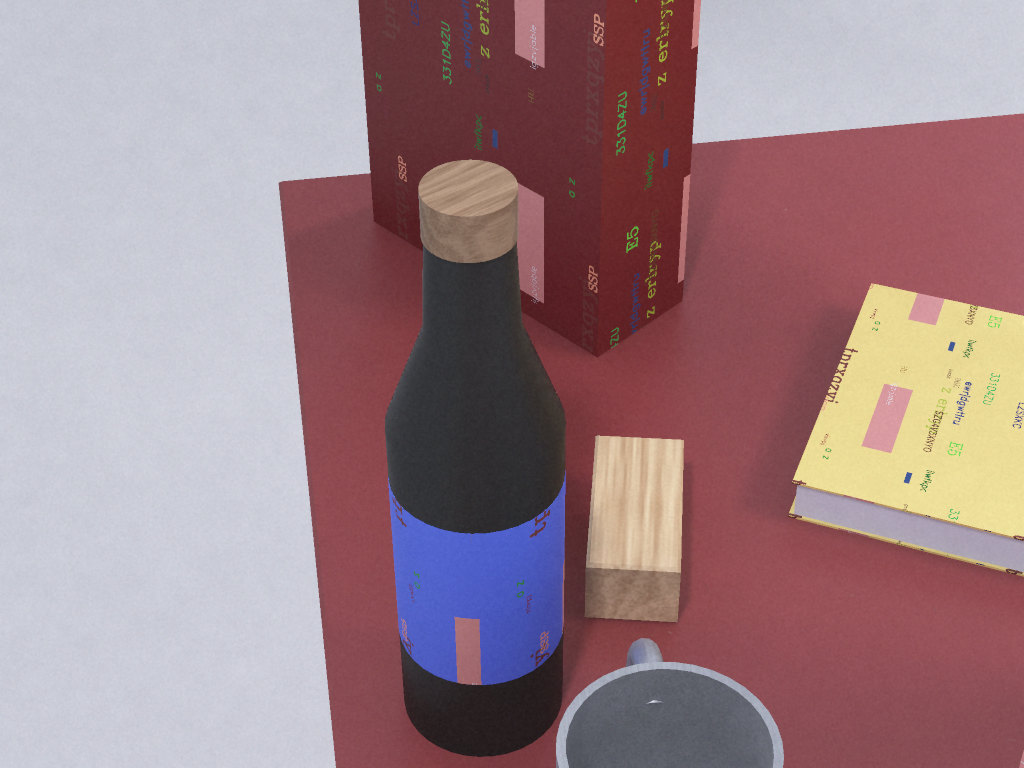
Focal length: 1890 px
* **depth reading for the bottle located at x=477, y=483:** 60.4 cm
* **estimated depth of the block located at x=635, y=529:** 73.9 cm
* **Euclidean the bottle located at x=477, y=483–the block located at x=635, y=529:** 14.9 cm
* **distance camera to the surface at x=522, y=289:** 88.4 cm
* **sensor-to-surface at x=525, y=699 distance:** 68.0 cm
